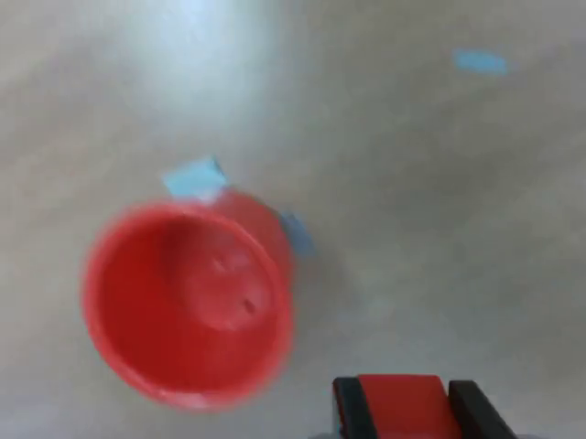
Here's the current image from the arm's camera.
### Tell which is farther away: pixel (482, 112) or pixel (30, 210).
Pixel (30, 210) is deeper.

### Estimate the camera's range to pixel (66, 241).
It's about 32.9 centimeters away.

### What's the length of the vector from pixel (482, 112) to pixel (65, 333)?
27.1 centimeters or so.

### how about pixel (65, 333), is it farther than 26 centimeters from the camera
Yes or no?
Yes.

### Let me know the depth of pixel (337, 366).
Roughly 32.5 centimeters from the viewpoint.

### Guess how far pixel (492, 338) is from the lens.
About 30.9 centimeters from the camera.

### From pixel (337, 366), how far is pixel (580, 368)?
About 13.1 centimeters, straight-line.

### Find the distance between pixel (580, 368) and the camera.
Approximately 30.7 centimeters.

